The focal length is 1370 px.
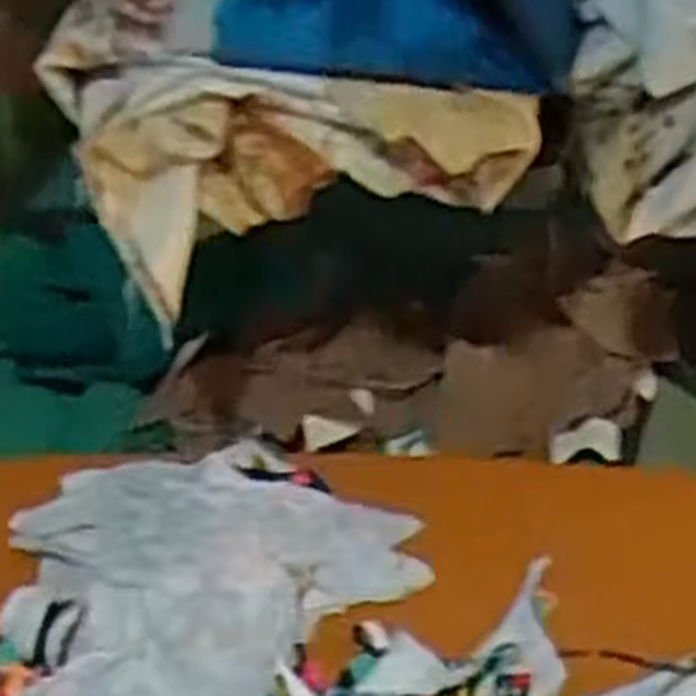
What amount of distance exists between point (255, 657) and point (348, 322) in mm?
341

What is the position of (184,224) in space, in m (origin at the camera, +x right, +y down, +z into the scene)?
(-0.084, -0.064, 0.721)

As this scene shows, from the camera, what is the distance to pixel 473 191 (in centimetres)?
68.8

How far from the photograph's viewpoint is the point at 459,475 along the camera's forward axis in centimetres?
70.0

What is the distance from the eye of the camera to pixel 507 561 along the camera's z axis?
0.671 meters

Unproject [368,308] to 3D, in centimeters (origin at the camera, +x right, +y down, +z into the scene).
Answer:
(1.5, -2.7, 95.7)

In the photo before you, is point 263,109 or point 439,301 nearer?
point 263,109

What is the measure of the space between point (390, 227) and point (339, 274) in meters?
0.048

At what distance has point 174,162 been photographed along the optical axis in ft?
2.324

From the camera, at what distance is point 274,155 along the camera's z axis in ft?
2.372

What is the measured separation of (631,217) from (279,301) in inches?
12.12

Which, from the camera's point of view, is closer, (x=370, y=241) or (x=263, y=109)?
(x=263, y=109)

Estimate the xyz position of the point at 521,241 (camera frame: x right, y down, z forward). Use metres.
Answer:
(0.124, -0.076, 0.974)

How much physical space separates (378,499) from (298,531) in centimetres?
4.8

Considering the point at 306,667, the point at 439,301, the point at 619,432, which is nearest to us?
the point at 306,667

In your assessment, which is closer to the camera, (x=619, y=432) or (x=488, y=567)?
(x=488, y=567)

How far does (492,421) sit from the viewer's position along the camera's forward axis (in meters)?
0.889

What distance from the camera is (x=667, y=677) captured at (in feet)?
1.949

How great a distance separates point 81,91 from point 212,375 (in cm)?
23.9

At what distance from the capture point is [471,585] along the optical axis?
0.663 metres

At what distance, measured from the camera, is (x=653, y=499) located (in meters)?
0.686

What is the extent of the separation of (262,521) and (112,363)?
0.968 ft

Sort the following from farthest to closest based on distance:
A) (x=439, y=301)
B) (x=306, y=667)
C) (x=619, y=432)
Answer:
(x=439, y=301), (x=619, y=432), (x=306, y=667)
